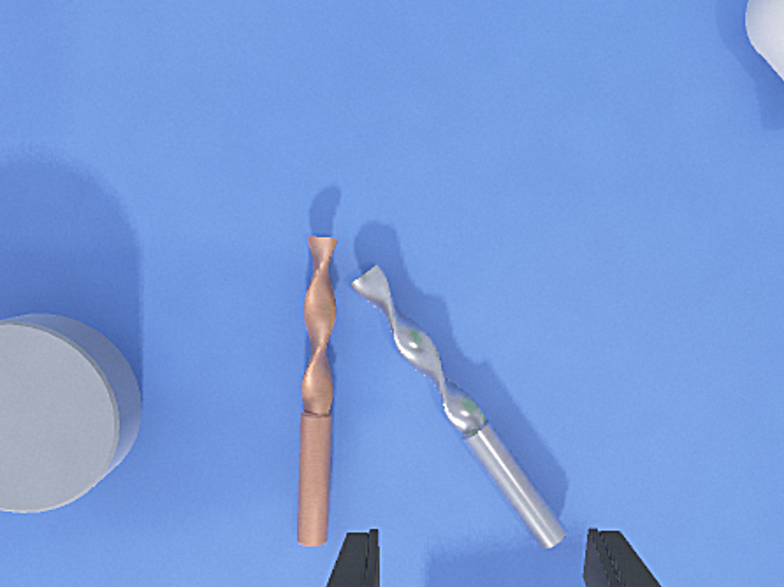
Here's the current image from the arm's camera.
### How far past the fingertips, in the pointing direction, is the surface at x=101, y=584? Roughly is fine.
101 millimetres

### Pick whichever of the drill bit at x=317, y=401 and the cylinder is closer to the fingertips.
The drill bit

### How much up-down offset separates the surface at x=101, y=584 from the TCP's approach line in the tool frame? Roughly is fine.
84 millimetres down

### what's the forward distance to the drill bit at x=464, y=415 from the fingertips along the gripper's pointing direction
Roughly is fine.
112 millimetres

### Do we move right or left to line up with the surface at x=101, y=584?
Left

